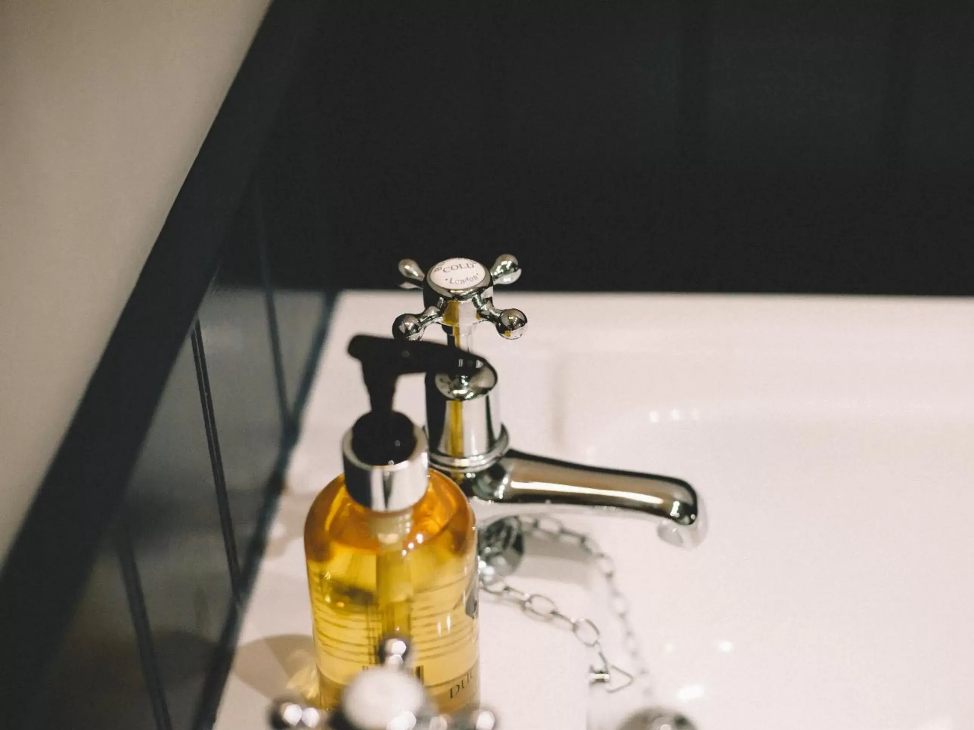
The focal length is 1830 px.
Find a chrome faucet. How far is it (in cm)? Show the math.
Position in the image: (489, 441)
Endpoints: (398, 266), (680, 545)
Size in pixels = √((680 - 398)² + (545 - 266)²) = 397 px
Real size ≈ 16.9 cm
Distance = focal length · real size / size in pixels = 1830 · 16.9 / 397 = 77.9 cm
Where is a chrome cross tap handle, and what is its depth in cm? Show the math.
Position in the image: (459, 297)
Endpoints: (394, 321), (518, 278)
Size in pixels = √((518 - 394)² + (321 - 278)²) = 131 px
Real size ≈ 5.5 cm
Distance = focal length · real size / size in pixels = 1830 · 5.5 / 131 = 76.8 cm
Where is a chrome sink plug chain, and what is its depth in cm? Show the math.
Position in the image: (571, 623)
Endpoints: (518, 517), (650, 696)
Size in pixels = √((650 - 518)² + (696 - 517)²) = 222 px
Real size ≈ 10.2 cm
Distance = focal length · real size / size in pixels = 1830 · 10.2 / 222 = 84.1 cm
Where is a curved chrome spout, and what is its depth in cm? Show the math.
Position in the image: (584, 495)
Endpoints: (464, 477), (702, 511)
Size in pixels = √((702 - 464)² + (511 - 477)²) = 240 px
Real size ≈ 10.3 cm
Distance = focal length · real size / size in pixels = 1830 · 10.3 / 240 = 78.5 cm
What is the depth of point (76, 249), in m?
0.65
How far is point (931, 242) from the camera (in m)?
0.99
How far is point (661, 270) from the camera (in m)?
1.00
